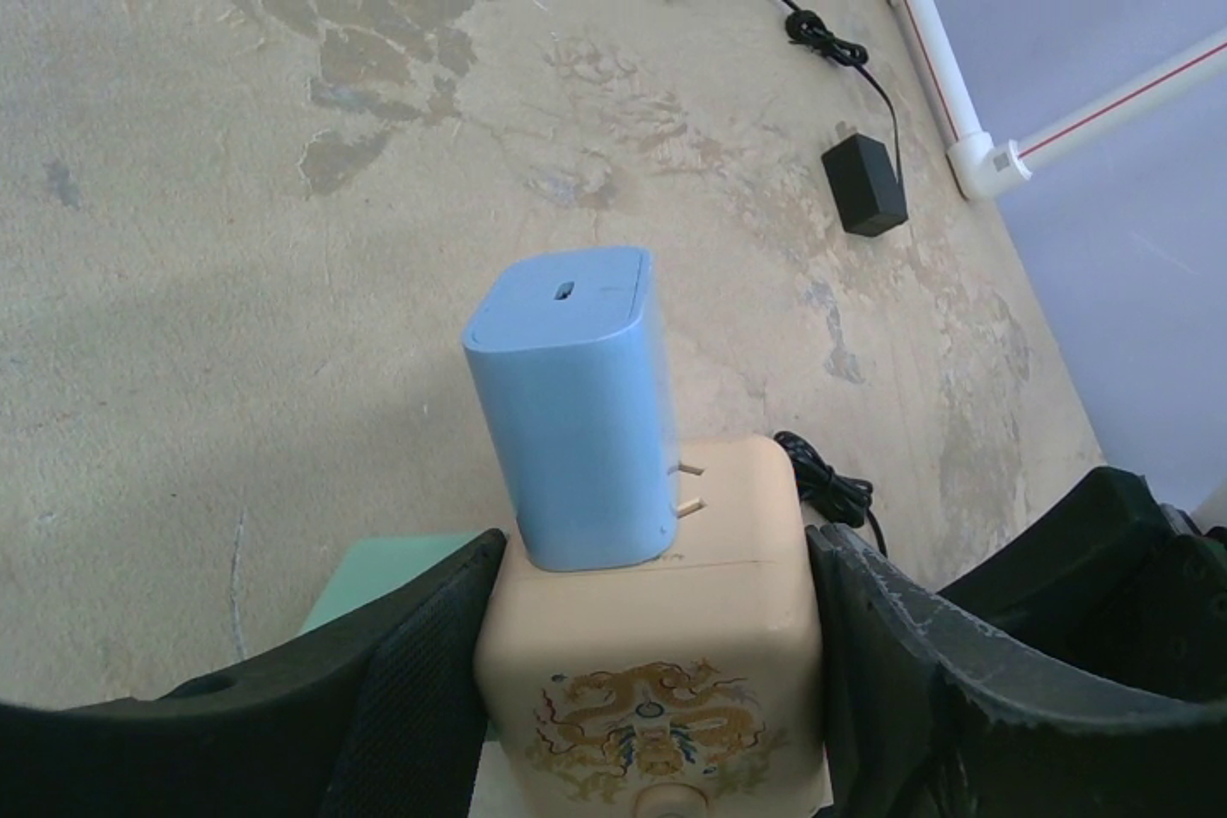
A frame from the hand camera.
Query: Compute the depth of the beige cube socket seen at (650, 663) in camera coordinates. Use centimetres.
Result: 11.0 cm
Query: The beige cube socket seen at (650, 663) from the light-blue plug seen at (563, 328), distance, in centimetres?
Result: 5.2 cm
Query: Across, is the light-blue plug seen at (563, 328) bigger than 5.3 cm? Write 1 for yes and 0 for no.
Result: 0
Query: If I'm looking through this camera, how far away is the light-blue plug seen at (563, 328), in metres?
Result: 0.108 m
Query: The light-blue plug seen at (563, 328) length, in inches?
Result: 2.2 in
